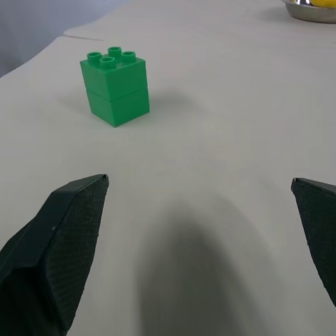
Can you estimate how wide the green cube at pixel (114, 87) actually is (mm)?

In reality, the green cube at pixel (114, 87) is 50 millimeters wide.

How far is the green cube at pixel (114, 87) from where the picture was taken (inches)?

Relative to the camera, the green cube at pixel (114, 87) sits at a depth of 7.8 inches.

